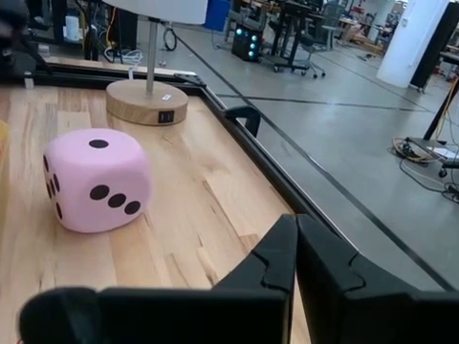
Q1. Would you say the pink die or the black rail is farther from the camera? Tell me briefly.
A1. Probably the black rail.

Q2. Is the pink die more than 0.049 m wide, edge to edge? Yes or no?
A2. Yes.

